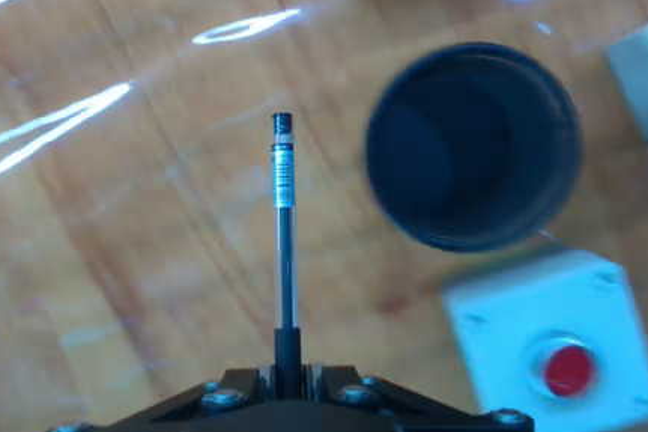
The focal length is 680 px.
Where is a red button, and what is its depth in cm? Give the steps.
Position in the image: (570, 369)
Edges: (569, 346), (569, 396)
Apparent span = 396 − 346 = 50 px
Real span ≈ 2.2 cm
Depth = focal length × real span / apparent span = 680 × 2.2 / 50 = 29.9 cm
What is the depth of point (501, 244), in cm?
29.2
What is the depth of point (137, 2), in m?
0.383
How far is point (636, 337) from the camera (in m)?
0.303
